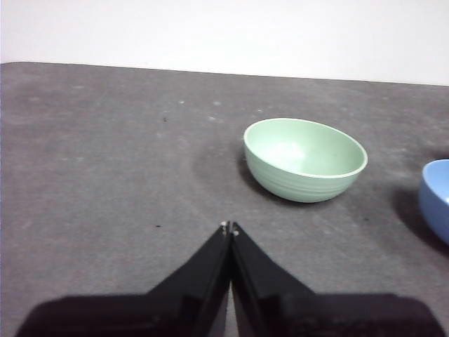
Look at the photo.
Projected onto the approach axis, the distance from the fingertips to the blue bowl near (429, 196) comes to 6 inches.
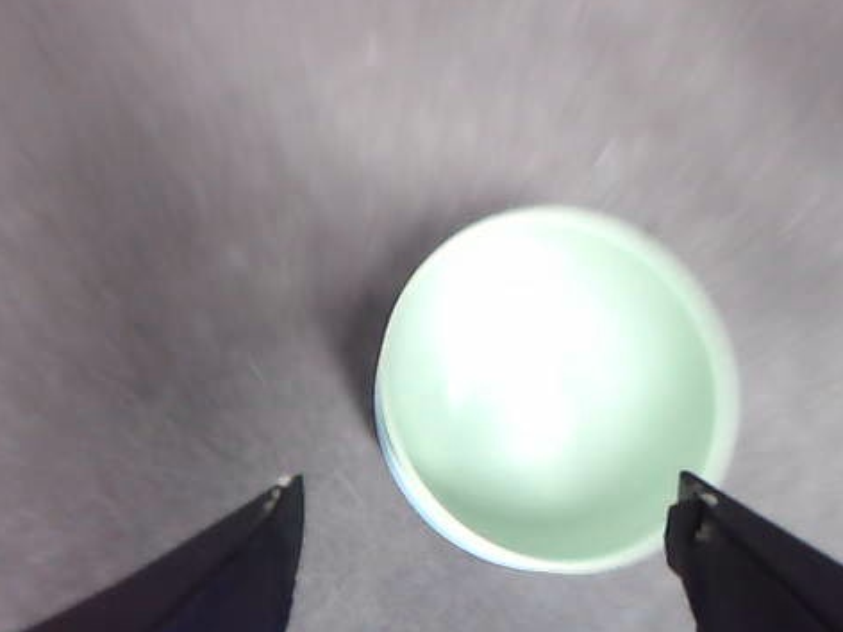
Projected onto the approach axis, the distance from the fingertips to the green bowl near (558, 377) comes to 9 inches.
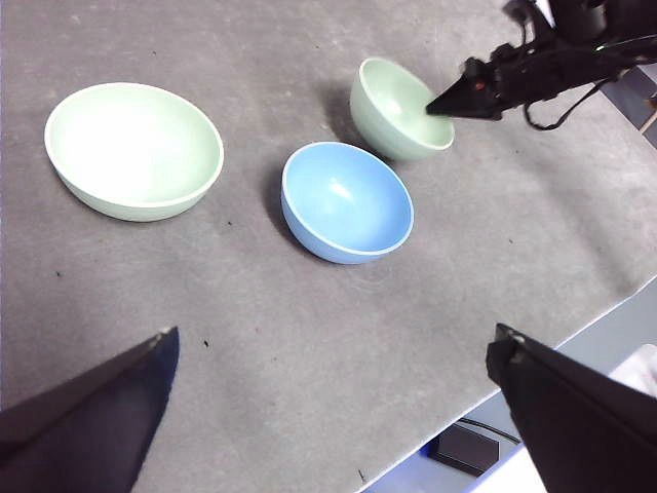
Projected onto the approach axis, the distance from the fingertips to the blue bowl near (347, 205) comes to 15 inches.
